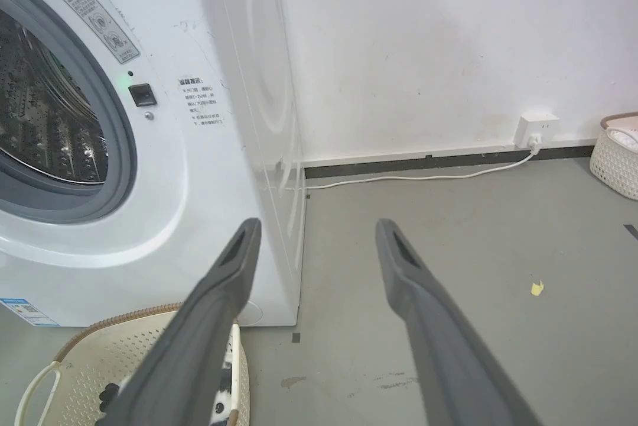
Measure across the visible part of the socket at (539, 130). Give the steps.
True size ≈ 11.3 cm
Edge pixels: (516, 130), (557, 130)
Size in pixels = 557 - 516 = 41 px
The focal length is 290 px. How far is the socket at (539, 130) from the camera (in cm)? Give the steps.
Depth = focal length * true size / size in pixels = 290 * 11.3 / 41 = 79.9 cm
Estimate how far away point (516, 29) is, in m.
0.688
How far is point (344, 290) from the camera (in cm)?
64.7
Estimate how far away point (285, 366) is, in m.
0.537
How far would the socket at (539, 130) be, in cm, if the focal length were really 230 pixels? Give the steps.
Depth = focal length * true size / size in pixels = 230 * 11.3 / 41 = 63.4 cm
